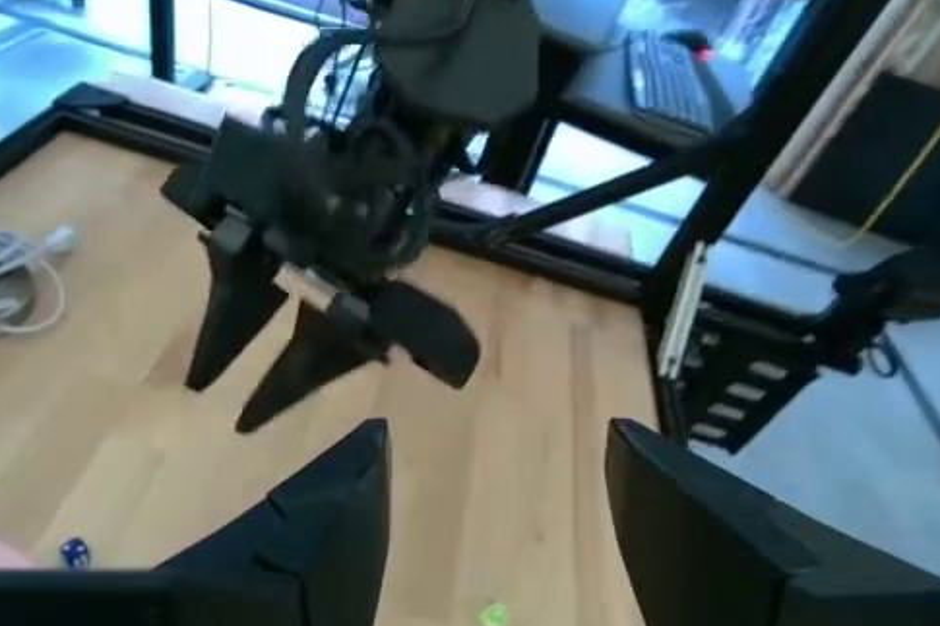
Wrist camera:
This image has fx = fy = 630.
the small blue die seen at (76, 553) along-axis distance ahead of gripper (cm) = 23.6
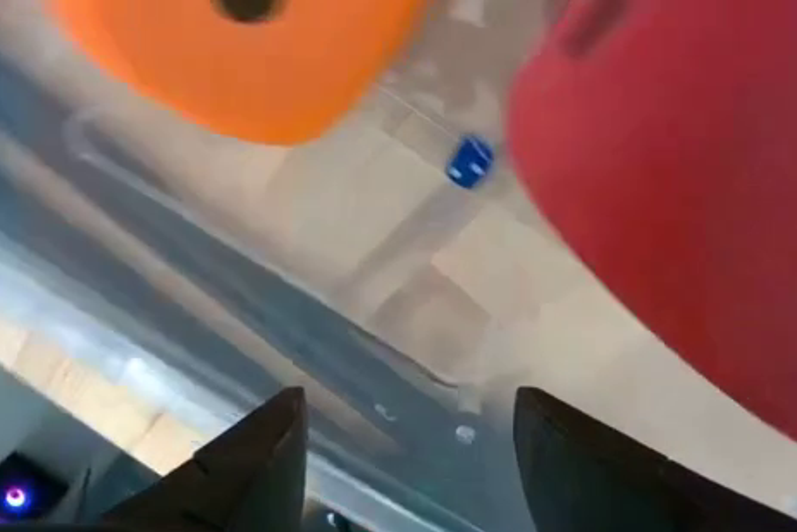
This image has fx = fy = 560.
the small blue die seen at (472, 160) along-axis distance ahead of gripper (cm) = 12.8
